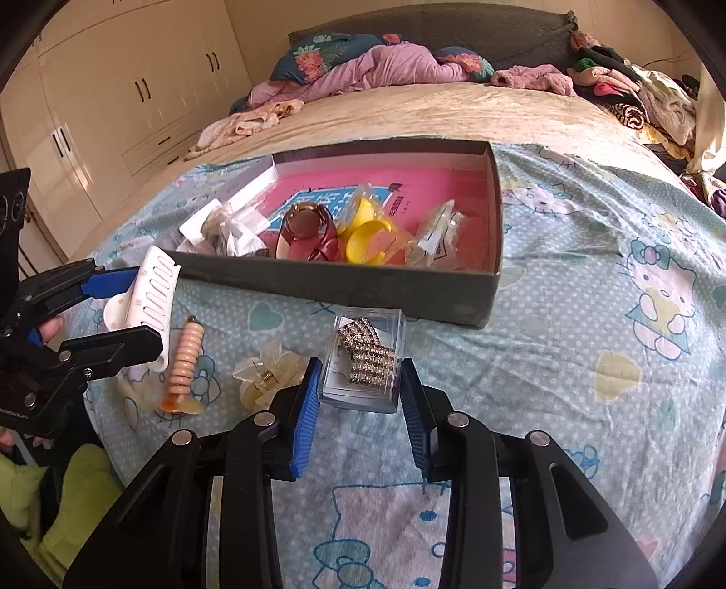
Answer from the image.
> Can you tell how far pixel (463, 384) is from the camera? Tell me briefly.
13.1 centimeters or so.
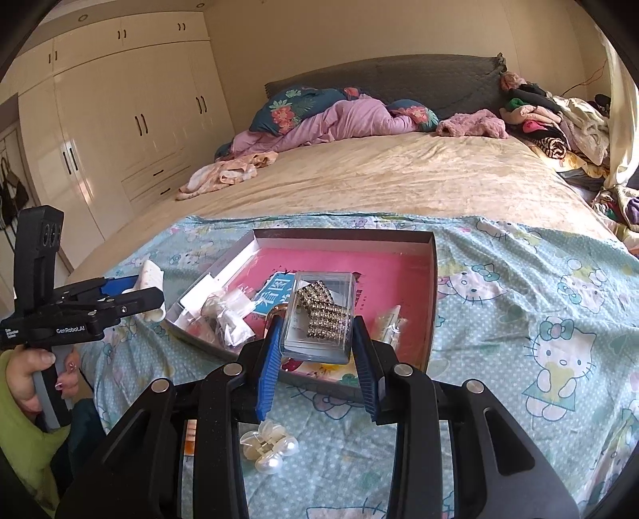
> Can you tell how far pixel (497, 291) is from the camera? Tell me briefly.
23.1 centimeters or so.
